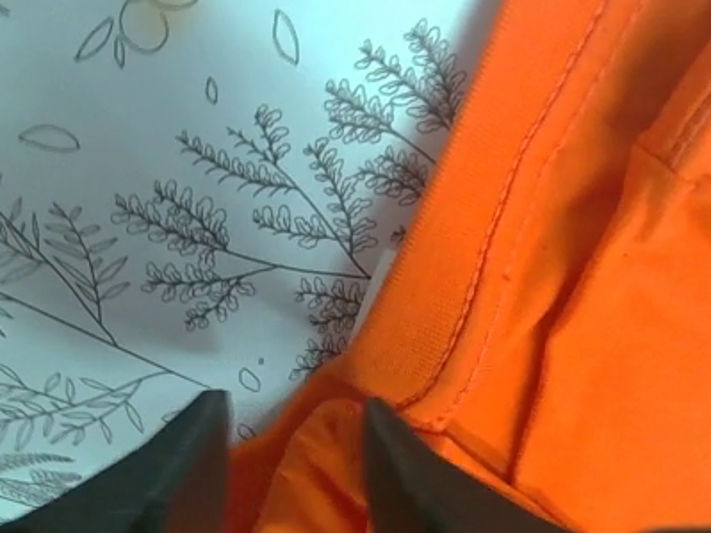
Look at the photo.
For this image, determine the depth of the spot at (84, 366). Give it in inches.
6.1 inches
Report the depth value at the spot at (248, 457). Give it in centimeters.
16.8 centimeters
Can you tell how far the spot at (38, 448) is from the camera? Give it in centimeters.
16.2 centimeters
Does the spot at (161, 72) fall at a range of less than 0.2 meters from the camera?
yes
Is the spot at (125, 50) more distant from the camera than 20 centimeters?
no
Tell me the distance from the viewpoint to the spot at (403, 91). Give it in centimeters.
14.5 centimeters
